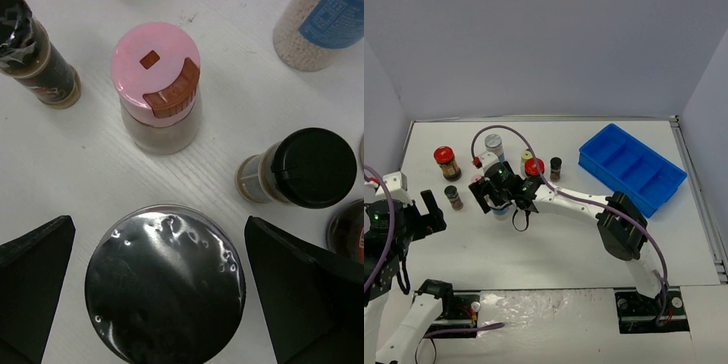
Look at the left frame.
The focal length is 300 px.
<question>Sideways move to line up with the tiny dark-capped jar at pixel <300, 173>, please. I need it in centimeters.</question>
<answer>right by 7.0 centimeters</answer>
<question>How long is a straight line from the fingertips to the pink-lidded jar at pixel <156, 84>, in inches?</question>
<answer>2.7 inches</answer>
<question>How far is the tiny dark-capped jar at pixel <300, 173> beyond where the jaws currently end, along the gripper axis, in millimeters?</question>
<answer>16 millimeters</answer>
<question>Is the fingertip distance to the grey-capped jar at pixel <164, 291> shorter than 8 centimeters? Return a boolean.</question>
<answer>true</answer>
